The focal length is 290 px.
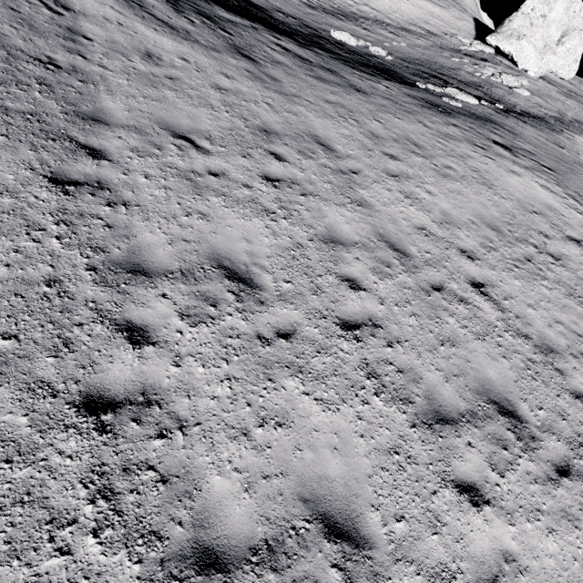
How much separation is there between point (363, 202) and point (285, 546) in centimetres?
731

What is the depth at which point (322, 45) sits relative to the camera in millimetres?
16375

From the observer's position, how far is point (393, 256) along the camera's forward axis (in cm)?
714

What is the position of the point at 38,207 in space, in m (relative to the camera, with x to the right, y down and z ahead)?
(-4.20, -1.40, 4.84)

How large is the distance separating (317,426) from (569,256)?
35.4 feet

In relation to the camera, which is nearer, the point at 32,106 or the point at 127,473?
the point at 127,473

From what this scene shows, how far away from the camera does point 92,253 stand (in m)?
4.75

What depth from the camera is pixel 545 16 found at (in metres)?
29.9

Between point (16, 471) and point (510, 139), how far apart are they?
20.0m

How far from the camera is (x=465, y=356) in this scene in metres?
6.19

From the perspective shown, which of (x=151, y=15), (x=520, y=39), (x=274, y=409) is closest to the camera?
(x=274, y=409)

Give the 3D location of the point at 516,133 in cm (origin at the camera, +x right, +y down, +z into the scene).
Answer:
(1205, -845, 1559)

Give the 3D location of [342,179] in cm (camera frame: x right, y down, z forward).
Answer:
(145, -313, 819)

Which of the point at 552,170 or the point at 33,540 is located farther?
the point at 552,170

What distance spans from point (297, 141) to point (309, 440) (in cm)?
784

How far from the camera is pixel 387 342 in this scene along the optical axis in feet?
18.8

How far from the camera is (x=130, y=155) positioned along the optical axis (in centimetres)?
619

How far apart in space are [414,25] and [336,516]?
43244mm

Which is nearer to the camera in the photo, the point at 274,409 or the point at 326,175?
the point at 274,409

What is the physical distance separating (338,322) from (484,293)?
4.44m

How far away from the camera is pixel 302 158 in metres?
8.16

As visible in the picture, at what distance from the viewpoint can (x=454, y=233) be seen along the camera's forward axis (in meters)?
8.40

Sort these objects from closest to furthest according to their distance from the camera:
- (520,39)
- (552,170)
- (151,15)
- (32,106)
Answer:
(32,106) → (151,15) → (552,170) → (520,39)
